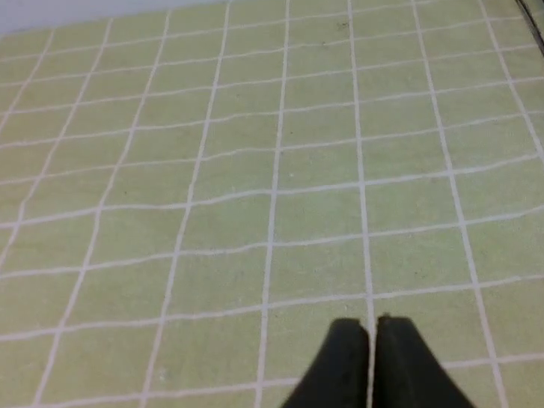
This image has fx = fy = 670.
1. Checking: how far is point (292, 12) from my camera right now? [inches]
Estimated at 21.5 inches.
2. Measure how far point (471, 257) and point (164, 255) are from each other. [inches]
Around 6.2 inches.
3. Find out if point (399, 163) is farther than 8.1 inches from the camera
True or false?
True
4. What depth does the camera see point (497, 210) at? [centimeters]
It's about 33.4 centimeters away.
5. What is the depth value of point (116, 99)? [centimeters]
Maybe 49.2 centimeters.
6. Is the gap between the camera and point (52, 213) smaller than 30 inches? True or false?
True
